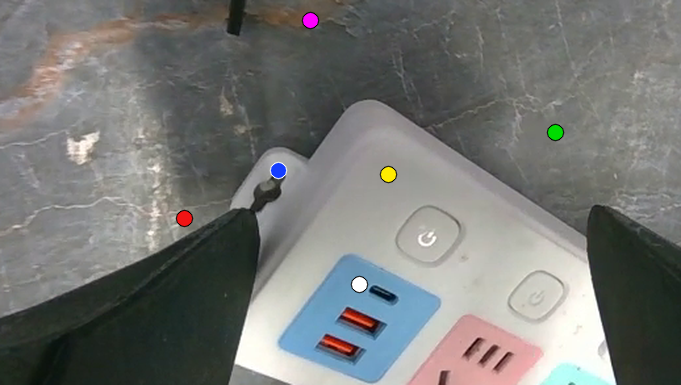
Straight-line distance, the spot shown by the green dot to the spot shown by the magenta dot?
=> 3.3 in
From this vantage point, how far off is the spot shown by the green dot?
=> 6.8 in
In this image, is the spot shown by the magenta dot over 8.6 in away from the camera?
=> no
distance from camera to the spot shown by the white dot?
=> 6.0 in
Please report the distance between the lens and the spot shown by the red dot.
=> 6.8 in
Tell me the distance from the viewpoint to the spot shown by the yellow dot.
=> 5.5 in
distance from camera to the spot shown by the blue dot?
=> 6.3 in
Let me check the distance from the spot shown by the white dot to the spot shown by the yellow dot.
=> 1.3 in
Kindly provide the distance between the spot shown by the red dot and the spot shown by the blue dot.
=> 1.3 in
